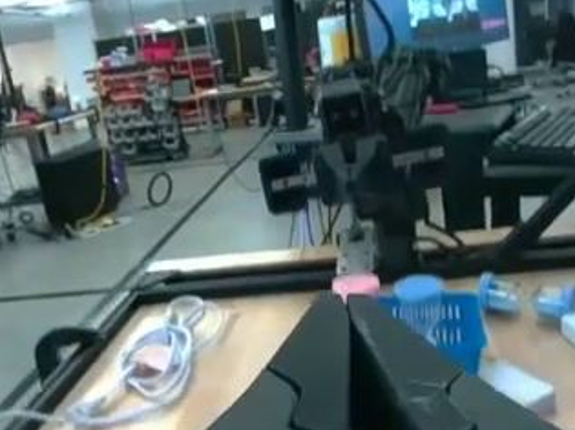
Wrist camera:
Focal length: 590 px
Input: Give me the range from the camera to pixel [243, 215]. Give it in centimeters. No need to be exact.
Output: 399 centimeters
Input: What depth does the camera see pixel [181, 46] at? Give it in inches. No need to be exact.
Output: 203 inches
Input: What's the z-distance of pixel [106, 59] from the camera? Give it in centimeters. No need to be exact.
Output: 505 centimeters
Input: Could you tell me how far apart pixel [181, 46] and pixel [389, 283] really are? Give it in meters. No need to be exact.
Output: 4.77 meters
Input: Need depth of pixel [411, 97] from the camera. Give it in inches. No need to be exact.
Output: 31 inches
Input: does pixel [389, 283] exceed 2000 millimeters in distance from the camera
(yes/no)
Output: no
